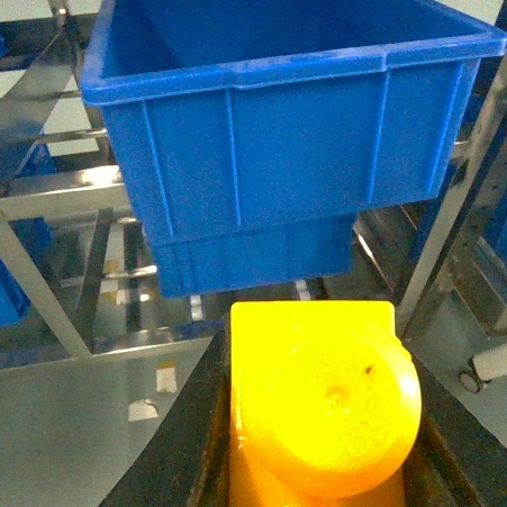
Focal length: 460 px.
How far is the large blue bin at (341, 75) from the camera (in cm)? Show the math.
Real span ≈ 33.3 cm
Edge pixels: (102, 116), (503, 49)
Span in the image = √((503 − 102)² + (116 − 49)²) = 407 px
Depth = focal length × real span / span in the image = 460 × 33.3 / 407 = 37.6 cm
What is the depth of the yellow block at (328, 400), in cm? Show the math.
Real span ≈ 2.9 cm
Edge pixels: (232, 400), (421, 400)
Span in the image = 421 − 232 = 189 px
Depth = focal length × real span / span in the image = 460 × 2.9 / 189 = 7.1 cm
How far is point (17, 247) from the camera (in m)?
0.623
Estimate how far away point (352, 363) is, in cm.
7.0
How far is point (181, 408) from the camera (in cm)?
6.8
